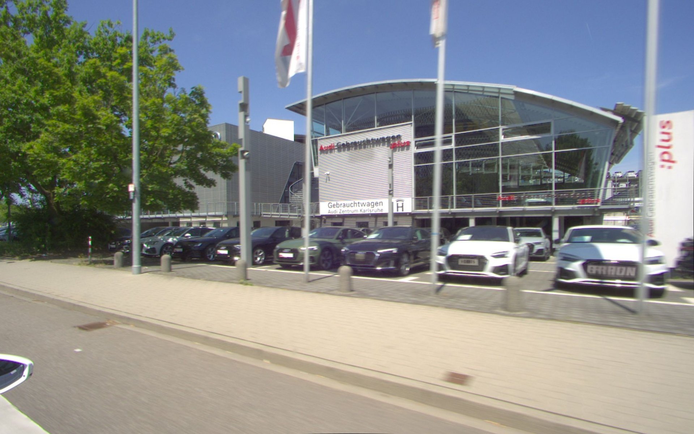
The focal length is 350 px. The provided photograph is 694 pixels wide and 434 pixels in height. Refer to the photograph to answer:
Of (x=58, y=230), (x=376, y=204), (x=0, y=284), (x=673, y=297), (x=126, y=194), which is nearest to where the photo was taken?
(x=673, y=297)

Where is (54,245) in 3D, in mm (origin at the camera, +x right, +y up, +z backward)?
(-14027, -993, -16975)

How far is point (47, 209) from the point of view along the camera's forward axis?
17973 millimetres

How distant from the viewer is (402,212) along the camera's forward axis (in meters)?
25.5

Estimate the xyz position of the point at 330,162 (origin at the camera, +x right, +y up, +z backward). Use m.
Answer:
(-1.43, 4.95, -30.17)

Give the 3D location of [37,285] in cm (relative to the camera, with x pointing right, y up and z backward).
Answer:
(-750, -144, -858)

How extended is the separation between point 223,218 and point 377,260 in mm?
32381

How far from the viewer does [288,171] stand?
45.6 meters

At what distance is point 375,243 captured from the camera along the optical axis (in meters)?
9.53

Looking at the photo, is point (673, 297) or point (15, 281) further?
point (15, 281)

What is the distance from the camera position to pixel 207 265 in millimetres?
12259

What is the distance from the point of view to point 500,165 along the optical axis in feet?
75.3

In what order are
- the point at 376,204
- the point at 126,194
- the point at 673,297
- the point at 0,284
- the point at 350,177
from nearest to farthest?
the point at 673,297, the point at 0,284, the point at 126,194, the point at 376,204, the point at 350,177

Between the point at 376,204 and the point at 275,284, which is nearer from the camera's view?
the point at 275,284

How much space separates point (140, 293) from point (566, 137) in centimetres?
3057

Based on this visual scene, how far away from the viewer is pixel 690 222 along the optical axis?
9784 mm

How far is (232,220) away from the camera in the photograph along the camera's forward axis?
3831 centimetres

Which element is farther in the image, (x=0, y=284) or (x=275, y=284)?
(x=0, y=284)

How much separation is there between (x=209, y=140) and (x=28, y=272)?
666 centimetres

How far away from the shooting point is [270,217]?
43.0 metres

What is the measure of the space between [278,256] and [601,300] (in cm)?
834

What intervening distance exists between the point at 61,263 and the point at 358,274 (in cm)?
1078

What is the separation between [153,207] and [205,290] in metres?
6.37
